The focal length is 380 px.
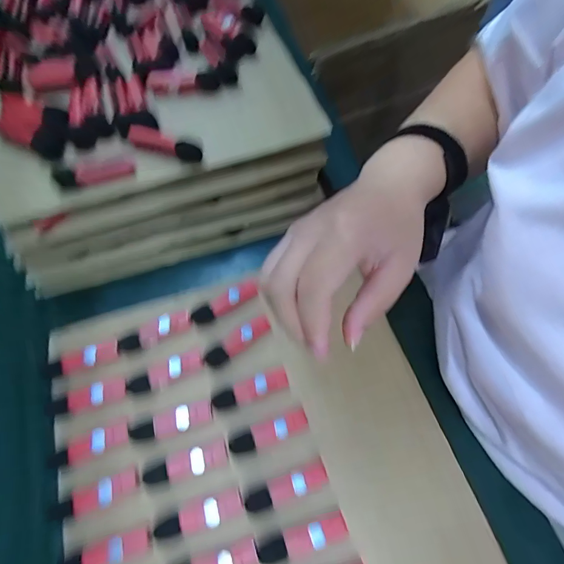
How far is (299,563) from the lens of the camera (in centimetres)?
26.4

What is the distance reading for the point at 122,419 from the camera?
308 millimetres

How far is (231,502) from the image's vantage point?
0.281 metres

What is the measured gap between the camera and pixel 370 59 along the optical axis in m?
0.655

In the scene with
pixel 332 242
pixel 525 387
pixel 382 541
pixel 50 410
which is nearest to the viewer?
pixel 332 242

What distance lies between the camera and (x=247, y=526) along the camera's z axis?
0.275 metres

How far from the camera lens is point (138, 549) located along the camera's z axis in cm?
26.8

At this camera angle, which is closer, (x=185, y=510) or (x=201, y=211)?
(x=185, y=510)

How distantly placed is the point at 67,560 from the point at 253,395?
16.9cm

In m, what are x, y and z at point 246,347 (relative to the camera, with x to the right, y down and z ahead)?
(-0.031, 0.057, 0.331)

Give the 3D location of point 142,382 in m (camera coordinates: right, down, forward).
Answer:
(-0.118, 0.085, 0.321)

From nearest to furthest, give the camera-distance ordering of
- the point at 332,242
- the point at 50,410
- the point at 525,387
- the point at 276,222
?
1. the point at 332,242
2. the point at 525,387
3. the point at 50,410
4. the point at 276,222

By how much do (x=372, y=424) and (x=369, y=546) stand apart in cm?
8.2

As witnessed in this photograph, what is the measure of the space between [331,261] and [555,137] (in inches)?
5.33

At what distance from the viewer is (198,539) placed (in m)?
0.271

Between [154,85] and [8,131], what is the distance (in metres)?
0.131

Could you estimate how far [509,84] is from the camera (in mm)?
268

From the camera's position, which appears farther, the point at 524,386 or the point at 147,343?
the point at 147,343

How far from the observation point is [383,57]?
66.5 centimetres

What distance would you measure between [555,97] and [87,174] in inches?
12.79

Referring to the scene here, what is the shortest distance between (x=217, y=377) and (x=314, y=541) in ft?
0.456

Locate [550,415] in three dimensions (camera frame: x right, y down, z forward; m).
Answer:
(0.153, 0.076, 0.216)

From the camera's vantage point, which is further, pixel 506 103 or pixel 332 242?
pixel 506 103
